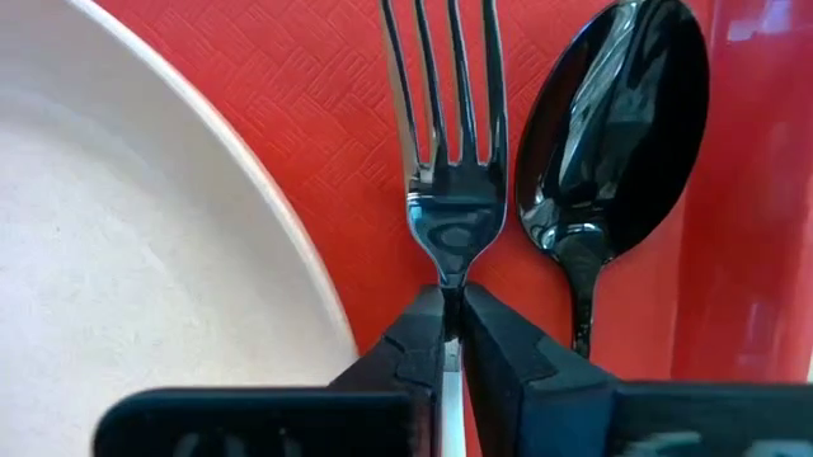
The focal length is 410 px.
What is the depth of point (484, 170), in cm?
10.0
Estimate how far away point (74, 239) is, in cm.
12.4
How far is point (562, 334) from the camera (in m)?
0.124
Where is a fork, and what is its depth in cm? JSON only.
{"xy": [445, 166], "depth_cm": 9.9}
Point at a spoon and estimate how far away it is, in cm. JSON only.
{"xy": [610, 141], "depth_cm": 9.5}
